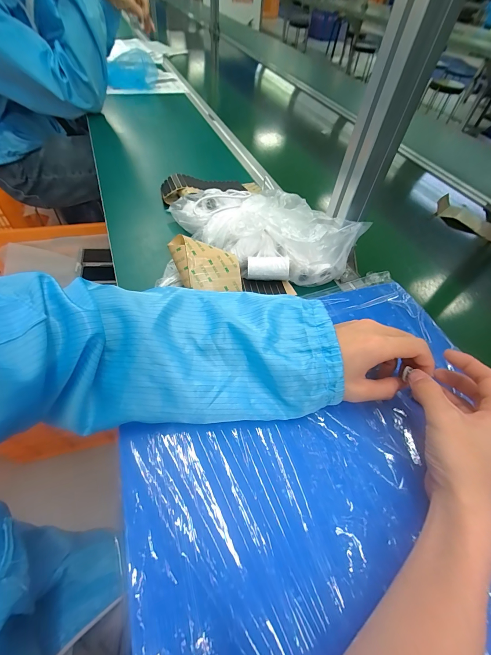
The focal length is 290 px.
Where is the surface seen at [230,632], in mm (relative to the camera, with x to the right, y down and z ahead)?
(-10, 207, 197)

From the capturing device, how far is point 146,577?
211mm

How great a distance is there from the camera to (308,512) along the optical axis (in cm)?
24.3

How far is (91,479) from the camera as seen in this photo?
88.2 centimetres

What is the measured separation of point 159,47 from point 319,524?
1.819 meters

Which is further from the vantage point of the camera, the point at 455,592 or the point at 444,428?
the point at 444,428

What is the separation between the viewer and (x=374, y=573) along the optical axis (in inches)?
8.65

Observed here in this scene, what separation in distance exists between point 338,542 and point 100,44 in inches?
44.16

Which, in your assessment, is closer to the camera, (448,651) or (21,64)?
(448,651)

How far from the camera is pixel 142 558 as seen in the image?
21.8 cm

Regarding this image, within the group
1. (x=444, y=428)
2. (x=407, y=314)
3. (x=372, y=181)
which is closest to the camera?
(x=444, y=428)

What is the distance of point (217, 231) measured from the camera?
407 millimetres

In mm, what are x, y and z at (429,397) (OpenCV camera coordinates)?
(155, 59, 246)

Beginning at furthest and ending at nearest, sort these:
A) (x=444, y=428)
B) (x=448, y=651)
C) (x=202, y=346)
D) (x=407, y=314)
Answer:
1. (x=407, y=314)
2. (x=202, y=346)
3. (x=444, y=428)
4. (x=448, y=651)

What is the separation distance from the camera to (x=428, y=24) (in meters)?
0.246

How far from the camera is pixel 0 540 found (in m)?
0.219

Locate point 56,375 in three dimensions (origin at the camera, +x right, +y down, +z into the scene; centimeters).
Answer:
(-17.0, 4.3, 26.1)

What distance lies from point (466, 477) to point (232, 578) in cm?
18.5

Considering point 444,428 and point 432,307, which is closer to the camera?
point 444,428

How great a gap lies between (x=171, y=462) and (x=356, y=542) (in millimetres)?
167

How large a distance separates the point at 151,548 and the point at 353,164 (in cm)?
43.6

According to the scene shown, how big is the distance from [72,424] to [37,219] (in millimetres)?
1436

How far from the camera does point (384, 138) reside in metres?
0.318
